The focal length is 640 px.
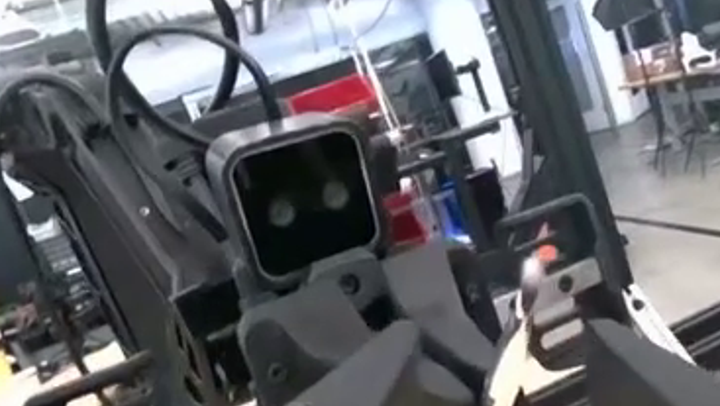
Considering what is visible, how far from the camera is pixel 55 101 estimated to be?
0.379 m

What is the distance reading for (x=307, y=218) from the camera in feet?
0.681

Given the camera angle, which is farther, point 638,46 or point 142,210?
point 638,46

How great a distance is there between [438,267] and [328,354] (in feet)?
0.177

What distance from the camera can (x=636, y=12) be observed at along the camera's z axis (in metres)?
4.504

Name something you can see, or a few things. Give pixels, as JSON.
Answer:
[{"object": "brush", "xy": [493, 399]}]

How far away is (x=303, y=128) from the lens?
20.7cm

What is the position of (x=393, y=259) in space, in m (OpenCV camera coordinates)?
(0.010, 0.017, 0.189)

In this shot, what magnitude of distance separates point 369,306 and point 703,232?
3587mm

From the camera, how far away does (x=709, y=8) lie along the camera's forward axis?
4.300 metres

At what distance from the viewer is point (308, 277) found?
196mm

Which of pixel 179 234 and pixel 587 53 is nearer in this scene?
pixel 179 234

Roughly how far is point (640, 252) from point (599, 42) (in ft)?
6.624

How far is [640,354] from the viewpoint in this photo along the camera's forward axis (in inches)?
3.27

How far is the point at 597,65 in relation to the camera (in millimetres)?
4726

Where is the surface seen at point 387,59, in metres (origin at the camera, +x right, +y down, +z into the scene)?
(0.206, -0.996, 4.536)

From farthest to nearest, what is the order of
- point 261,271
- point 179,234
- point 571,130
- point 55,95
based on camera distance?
point 571,130
point 55,95
point 179,234
point 261,271

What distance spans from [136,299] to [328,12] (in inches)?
182.07
